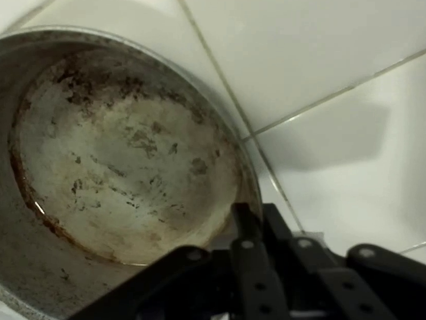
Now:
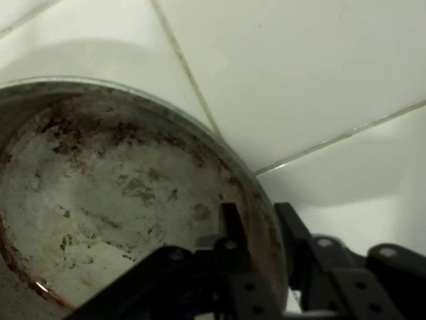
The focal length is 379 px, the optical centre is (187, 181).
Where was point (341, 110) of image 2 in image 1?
[343, 64]
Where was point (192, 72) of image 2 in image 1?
[204, 36]
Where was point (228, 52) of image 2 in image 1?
[236, 16]
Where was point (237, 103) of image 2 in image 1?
[247, 63]
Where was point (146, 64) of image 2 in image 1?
[162, 32]
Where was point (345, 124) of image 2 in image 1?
[348, 78]
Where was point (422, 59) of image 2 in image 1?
[419, 10]
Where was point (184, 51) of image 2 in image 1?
[195, 18]
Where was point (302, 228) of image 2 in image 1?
on the gripper
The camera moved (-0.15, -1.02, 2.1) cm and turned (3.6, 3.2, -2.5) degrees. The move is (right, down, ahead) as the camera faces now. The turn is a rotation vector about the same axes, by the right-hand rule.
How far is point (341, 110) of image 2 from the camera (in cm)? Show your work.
In image 1: (343, 64)
Lens distortion: small
Corrected for the turn = (343, 64) rotated by (-3.6, -3.2, 2.5) degrees = (321, 98)
Shift in x = 321 - 341 = -20 px
Pixels from centre = 321 - 187 = 134 px
Depth = (focal length * move right - pixels from centre * move ahead) / shift = (379 * (-0.15) - 134 * 2.1) / (-20) = (-56.85 - 281.4) / (-20) = -338.25 / (-20) = 16.9 cm
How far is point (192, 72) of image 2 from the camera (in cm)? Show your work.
In image 1: (204, 36)
Lens distortion: small
Corrected for the turn = (204, 36) rotated by (-3.6, -3.2, 2.5) degrees = (188, 63)
Shift in y = 63 - 72 = -9 px, too small to triangulate
Estimated depth ≈ 17.2 cm
